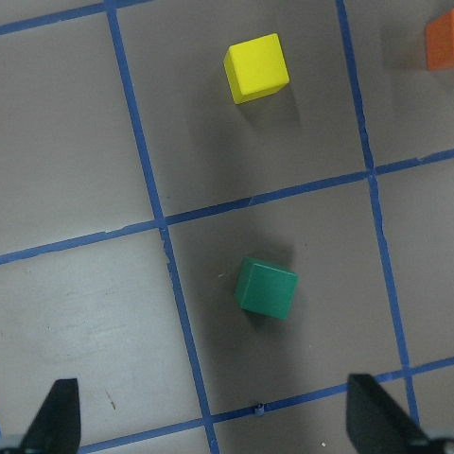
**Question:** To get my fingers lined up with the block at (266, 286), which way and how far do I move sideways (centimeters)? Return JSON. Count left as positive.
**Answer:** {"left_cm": -7.8}

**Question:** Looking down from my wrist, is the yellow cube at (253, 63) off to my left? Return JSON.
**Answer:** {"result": false}

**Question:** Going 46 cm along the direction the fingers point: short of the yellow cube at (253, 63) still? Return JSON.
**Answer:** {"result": false}

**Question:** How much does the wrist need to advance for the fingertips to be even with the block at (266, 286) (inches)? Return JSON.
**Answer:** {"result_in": 11.4}

